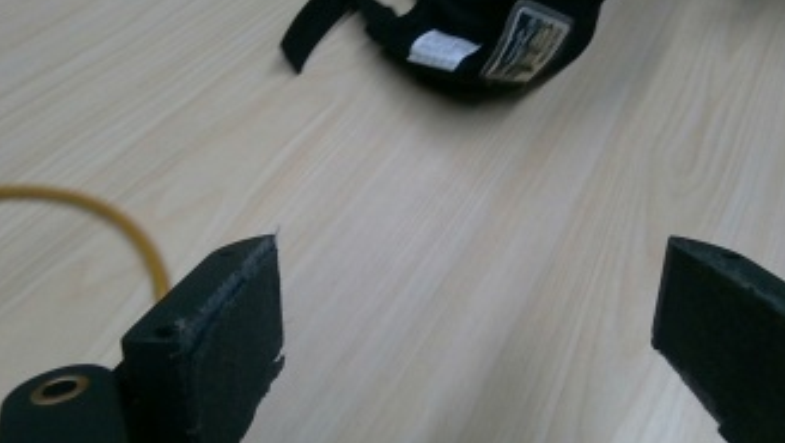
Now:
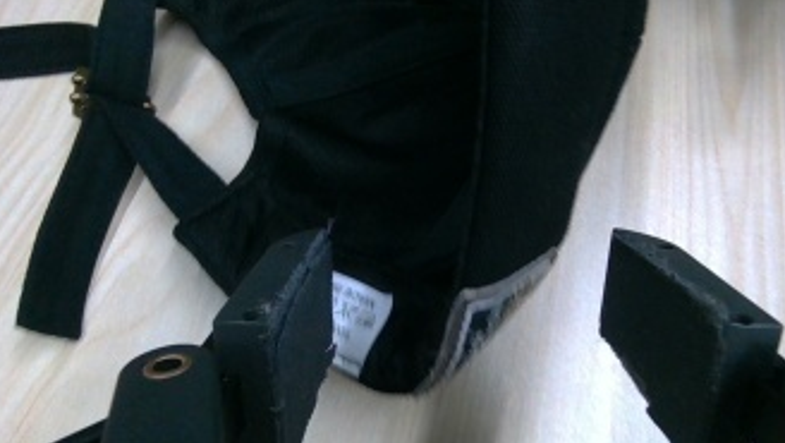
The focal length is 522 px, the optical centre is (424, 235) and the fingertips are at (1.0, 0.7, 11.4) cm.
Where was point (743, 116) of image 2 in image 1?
[738, 54]
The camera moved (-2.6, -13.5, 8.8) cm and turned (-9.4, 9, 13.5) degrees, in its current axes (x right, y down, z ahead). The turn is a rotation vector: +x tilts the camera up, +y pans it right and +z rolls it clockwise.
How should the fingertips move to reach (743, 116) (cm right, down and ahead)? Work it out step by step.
Same point in image 1: (738, 54)
Lens distortion: small
With the camera's turn undone = (738, 54) rotated by (9.4, -9, -13.5) degrees = (597, -92)
Shift in y = -92 - 116 = -208 px
Pixels from centre = -92 - 235 = -327 px
Depth = (focal length * move down - pixels from centre * move ahead) / shift = (522 * (-13.5) - (-327) * 8.8) / (-208) = (-7047 - (-2877.6)) / (-208) = -4169.4 / (-208) = 20.0 cm
Right of the camera ≈ 12.4 cm
Down from the camera ≈ -4.6 cm
From the fingertips = (right, down, depth) - fingertips = (12.4, -4.6, 20.0) - (1.0, 0.7, 11.4) = (11.4, -5.3, 8.6) cm
Is that point where the fingertips would close? no
